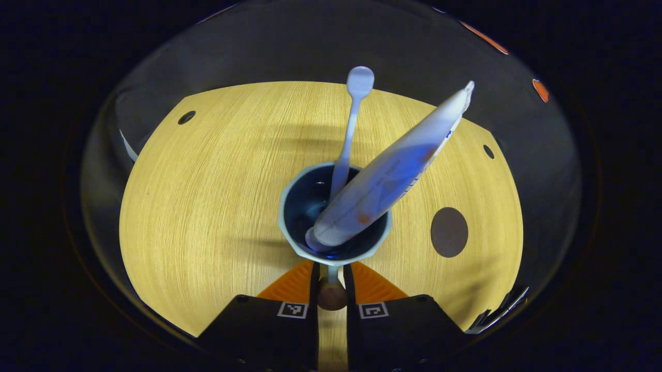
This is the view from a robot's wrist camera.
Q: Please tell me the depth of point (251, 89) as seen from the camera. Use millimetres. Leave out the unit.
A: 325
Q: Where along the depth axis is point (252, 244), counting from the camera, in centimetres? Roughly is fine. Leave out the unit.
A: 20
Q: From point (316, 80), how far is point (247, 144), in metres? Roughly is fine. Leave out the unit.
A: 0.24
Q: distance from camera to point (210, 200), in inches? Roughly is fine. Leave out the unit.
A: 9
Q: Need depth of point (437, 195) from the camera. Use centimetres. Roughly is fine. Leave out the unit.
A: 27
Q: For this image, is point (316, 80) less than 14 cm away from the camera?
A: nope
